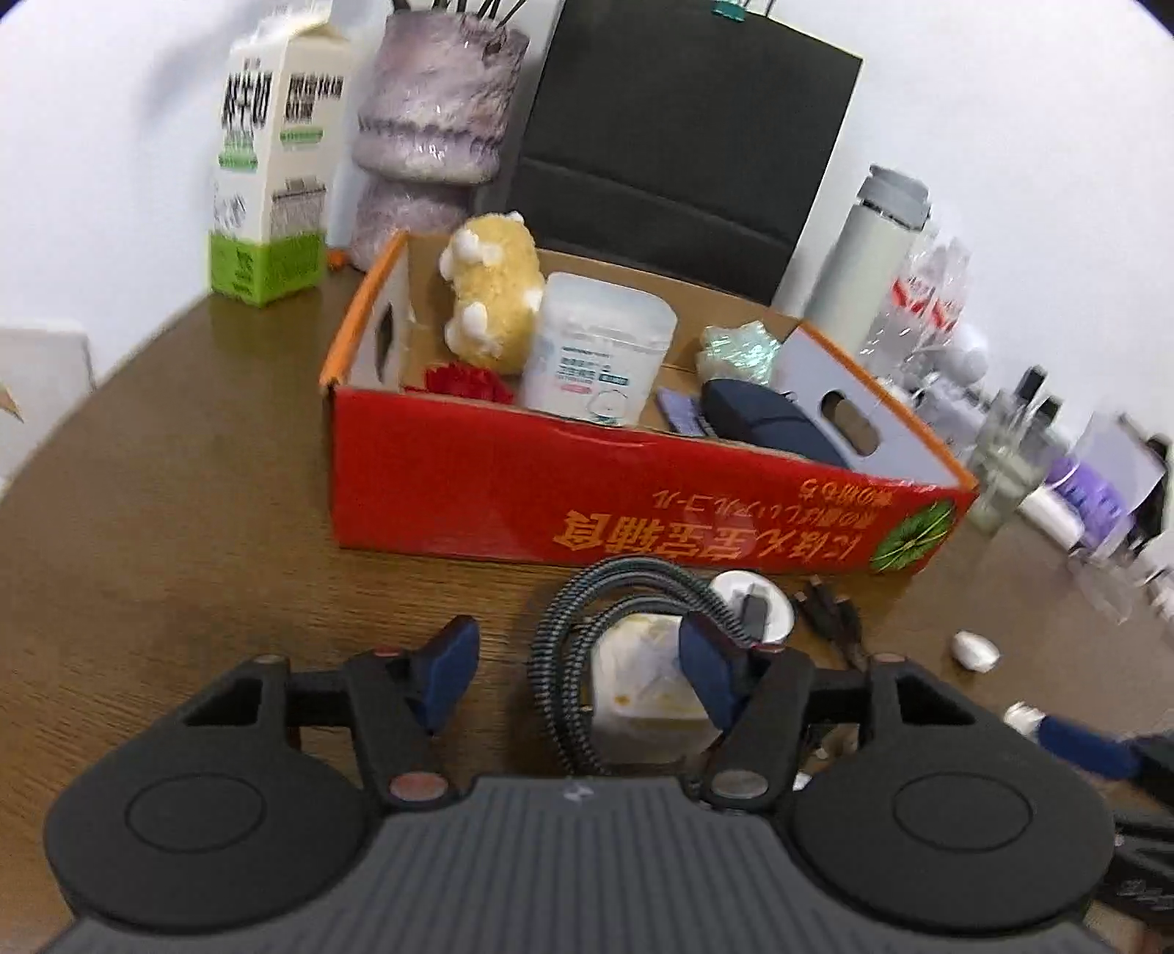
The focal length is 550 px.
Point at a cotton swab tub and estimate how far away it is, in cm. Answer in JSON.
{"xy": [598, 353], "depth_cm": 25.4}
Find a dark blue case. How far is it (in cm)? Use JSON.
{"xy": [762, 423], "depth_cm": 31.0}
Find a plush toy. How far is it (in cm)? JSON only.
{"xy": [491, 293], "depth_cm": 29.3}
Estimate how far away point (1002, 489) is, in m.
0.37
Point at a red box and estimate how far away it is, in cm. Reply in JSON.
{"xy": [624, 499], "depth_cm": 19.9}
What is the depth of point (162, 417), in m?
0.22
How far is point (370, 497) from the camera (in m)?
0.18
